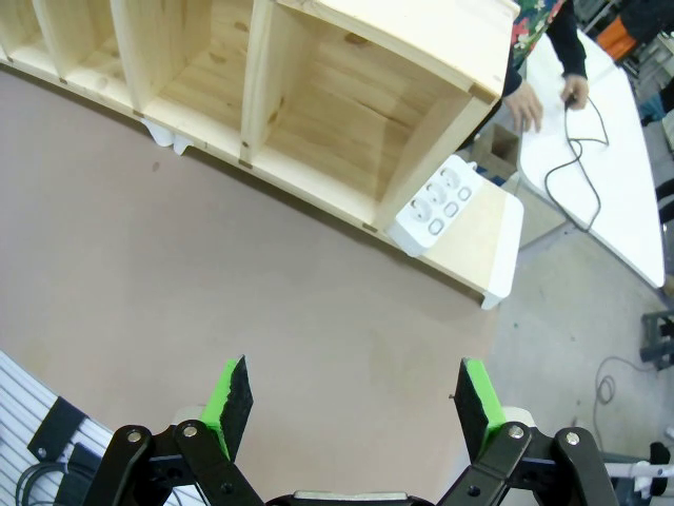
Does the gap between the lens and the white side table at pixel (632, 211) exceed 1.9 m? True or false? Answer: false
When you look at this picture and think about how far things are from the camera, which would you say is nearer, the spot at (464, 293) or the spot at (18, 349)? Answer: That would be the spot at (18, 349).
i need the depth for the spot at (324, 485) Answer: About 0.439 m.
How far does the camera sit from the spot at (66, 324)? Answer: Depth: 0.416 m.
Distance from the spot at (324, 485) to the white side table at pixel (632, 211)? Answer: Estimated: 1.051 m.
